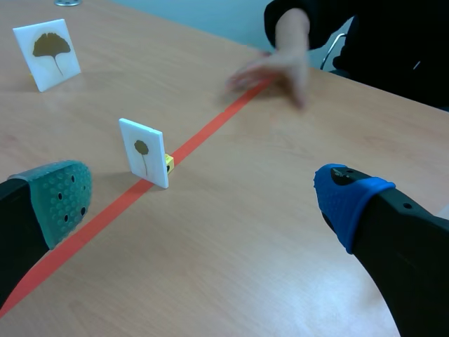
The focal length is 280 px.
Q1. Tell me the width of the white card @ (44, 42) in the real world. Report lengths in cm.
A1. 8.2 cm

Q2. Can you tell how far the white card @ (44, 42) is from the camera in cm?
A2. 44.9 cm

